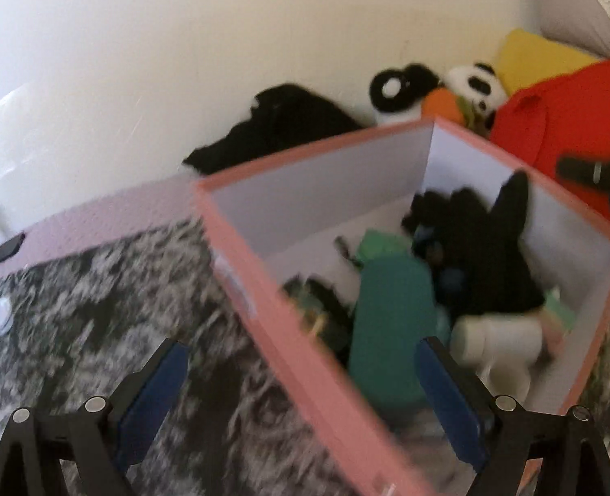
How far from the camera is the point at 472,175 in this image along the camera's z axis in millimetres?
271

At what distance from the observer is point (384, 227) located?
0.318 m

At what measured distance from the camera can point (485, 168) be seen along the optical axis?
248mm

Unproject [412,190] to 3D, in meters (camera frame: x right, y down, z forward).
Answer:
(0.166, -0.088, 0.356)

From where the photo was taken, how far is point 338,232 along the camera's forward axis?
0.312 meters

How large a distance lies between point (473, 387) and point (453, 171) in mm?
318

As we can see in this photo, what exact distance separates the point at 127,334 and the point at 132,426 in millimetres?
219

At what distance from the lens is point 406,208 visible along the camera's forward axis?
34.3cm

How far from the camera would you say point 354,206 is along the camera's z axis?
316 millimetres

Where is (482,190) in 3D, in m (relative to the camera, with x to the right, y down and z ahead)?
(0.233, -0.076, 0.263)

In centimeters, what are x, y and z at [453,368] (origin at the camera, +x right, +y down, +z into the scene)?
(5.7, 4.5, 7.6)

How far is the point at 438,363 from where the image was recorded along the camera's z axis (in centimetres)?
8.2

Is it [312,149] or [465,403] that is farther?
[312,149]

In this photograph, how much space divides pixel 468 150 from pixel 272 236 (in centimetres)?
27.6

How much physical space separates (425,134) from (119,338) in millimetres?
461

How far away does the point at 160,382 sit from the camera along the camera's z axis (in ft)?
0.247

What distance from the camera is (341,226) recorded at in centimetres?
31.8

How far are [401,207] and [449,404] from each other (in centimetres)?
31.3

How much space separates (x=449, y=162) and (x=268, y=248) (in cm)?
27.3
